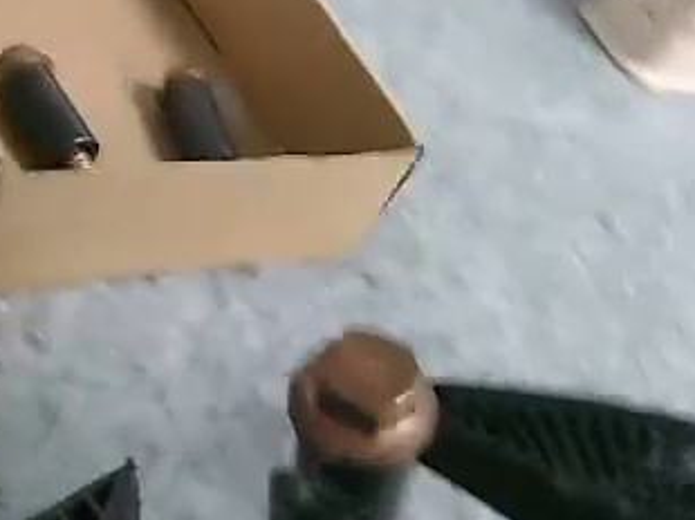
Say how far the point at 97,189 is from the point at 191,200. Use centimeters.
roughly 3.3 cm

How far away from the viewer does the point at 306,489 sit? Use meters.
roughly 0.148 m

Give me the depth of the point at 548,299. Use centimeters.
roughly 40.5 cm

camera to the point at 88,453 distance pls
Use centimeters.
roughly 25.1 cm

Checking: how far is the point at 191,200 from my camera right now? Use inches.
roughly 11.2 in

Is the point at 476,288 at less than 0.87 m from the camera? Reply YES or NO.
YES

